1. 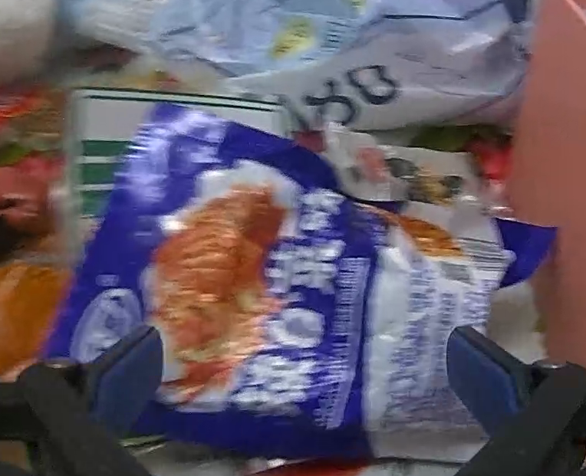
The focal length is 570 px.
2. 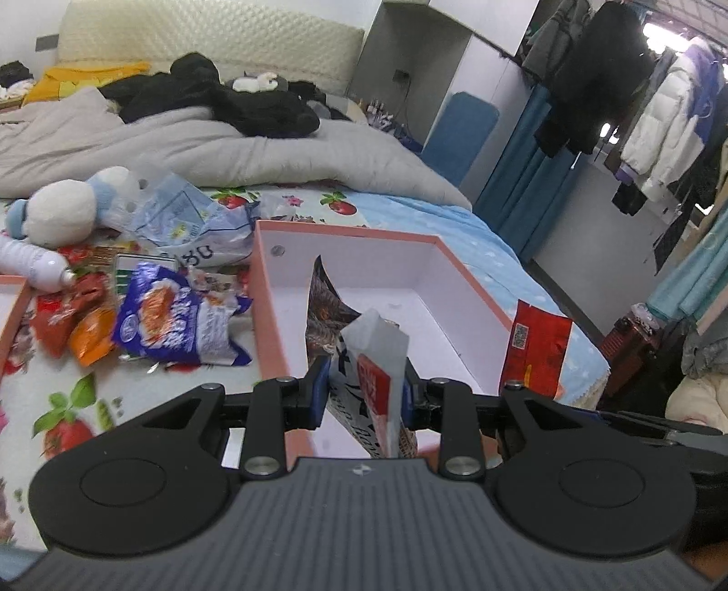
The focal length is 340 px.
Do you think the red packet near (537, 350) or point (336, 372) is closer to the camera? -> point (336, 372)
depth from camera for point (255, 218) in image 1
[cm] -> 20.0
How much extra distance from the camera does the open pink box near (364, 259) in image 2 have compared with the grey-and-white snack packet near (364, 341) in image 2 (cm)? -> 42.5
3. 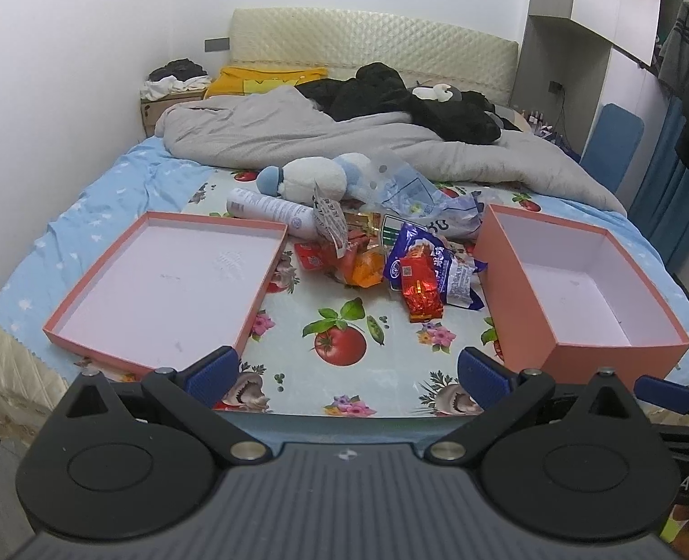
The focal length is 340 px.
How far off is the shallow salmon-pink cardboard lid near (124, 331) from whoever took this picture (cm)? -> 40.8
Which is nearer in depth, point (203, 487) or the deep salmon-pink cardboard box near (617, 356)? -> point (203, 487)
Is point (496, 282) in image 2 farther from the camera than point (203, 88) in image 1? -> yes
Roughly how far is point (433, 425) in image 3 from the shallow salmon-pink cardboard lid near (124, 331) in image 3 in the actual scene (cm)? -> 43.2
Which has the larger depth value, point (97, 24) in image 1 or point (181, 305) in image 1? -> point (97, 24) in image 1
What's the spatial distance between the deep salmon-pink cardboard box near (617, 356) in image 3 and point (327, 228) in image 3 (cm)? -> 43.5
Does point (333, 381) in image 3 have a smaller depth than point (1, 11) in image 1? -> no
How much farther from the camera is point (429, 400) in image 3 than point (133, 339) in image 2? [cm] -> 6.9
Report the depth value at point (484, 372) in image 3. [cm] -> 11.3
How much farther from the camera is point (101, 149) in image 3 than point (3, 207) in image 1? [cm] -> 105.9
